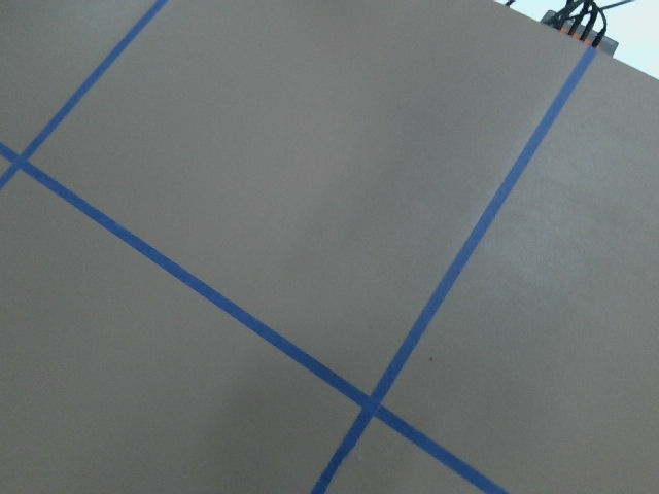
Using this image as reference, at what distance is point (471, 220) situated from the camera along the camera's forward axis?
41.8cm

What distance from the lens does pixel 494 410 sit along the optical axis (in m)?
0.371

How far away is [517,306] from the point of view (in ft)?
1.293

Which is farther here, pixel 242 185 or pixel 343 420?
pixel 242 185

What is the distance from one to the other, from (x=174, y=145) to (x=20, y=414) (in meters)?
0.262

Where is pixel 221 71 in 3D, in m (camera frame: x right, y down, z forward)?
(-0.108, -0.173, 0.473)

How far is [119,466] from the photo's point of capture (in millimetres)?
368

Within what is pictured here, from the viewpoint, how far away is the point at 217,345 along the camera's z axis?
393 millimetres

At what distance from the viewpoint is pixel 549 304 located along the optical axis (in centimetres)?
39.4

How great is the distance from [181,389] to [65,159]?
246mm

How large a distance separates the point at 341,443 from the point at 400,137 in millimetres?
271

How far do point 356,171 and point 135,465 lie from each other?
304 millimetres

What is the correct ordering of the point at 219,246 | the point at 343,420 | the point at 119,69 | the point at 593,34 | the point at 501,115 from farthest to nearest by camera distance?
1. the point at 593,34
2. the point at 119,69
3. the point at 501,115
4. the point at 219,246
5. the point at 343,420

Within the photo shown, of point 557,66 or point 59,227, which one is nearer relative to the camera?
point 59,227

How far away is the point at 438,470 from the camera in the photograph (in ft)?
1.180

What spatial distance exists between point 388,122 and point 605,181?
0.660 ft

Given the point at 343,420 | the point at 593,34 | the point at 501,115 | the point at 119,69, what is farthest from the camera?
the point at 593,34

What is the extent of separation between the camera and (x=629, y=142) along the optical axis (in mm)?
434

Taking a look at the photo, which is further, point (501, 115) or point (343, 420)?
point (501, 115)

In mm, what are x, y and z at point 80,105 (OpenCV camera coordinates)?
(-245, -137, 467)

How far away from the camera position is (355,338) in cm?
39.1

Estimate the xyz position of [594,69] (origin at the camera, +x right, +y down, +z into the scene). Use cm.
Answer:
(25.4, -17.0, 45.8)

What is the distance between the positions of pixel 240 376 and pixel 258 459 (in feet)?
0.212
